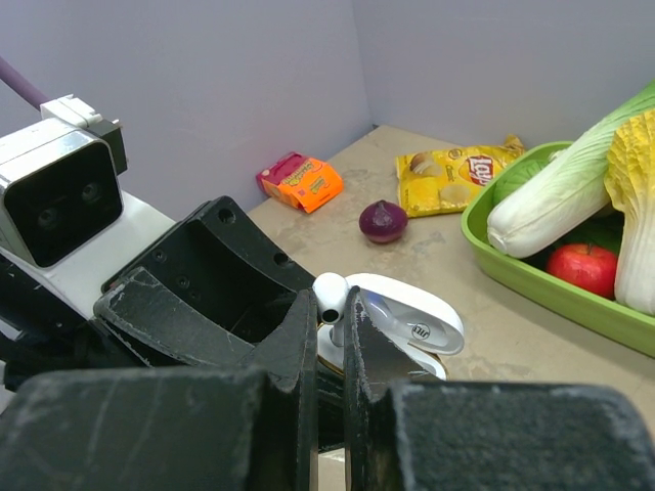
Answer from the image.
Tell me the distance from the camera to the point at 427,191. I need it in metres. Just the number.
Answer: 0.685
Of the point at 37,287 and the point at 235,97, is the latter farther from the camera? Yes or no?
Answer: yes
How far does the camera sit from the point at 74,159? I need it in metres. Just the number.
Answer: 0.137
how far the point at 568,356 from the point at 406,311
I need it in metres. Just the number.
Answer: 0.398
